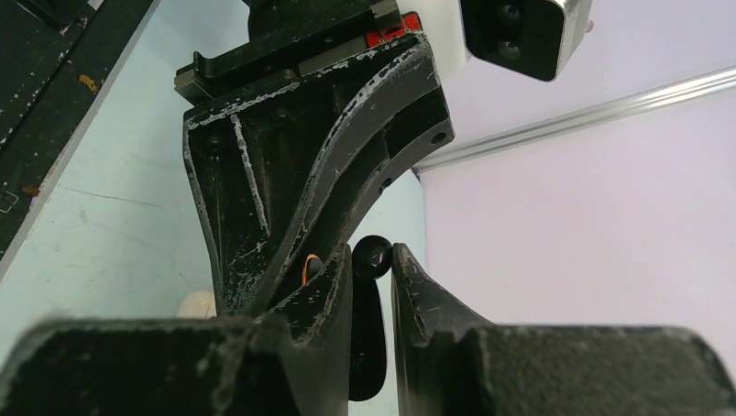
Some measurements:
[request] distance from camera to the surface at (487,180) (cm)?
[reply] approx. 93.6 cm
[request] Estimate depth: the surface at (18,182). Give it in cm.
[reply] approx. 25.1 cm
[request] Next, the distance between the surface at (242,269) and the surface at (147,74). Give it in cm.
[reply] approx. 29.5 cm
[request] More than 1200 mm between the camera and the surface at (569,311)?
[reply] nope
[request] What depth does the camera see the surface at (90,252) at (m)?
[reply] approx. 0.276 m
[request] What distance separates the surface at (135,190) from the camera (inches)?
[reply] approx. 12.4 in
